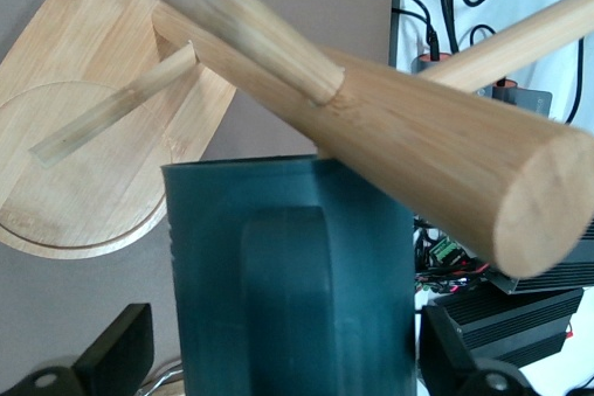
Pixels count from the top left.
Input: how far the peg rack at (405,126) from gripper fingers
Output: Roughly 11.3 cm
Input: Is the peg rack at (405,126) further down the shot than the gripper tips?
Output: No
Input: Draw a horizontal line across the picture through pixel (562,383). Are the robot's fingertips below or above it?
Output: Above
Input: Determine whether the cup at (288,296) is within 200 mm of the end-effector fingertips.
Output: Yes
